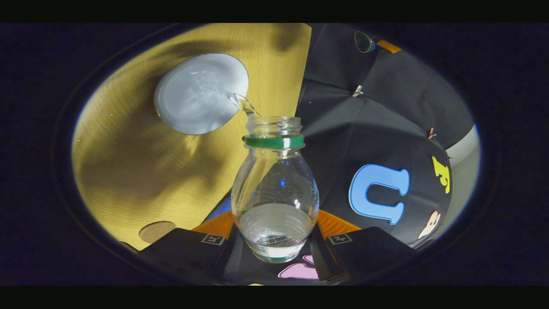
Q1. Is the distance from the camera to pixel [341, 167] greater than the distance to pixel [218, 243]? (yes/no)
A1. Yes

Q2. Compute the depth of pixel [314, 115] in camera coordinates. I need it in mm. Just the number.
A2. 523

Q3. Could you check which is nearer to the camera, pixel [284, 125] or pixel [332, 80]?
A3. pixel [284, 125]

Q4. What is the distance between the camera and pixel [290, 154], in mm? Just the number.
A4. 85

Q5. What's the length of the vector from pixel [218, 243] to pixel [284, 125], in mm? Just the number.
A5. 91

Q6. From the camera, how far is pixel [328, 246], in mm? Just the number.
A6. 70

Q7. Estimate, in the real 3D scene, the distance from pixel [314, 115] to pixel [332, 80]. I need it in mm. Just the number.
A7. 193

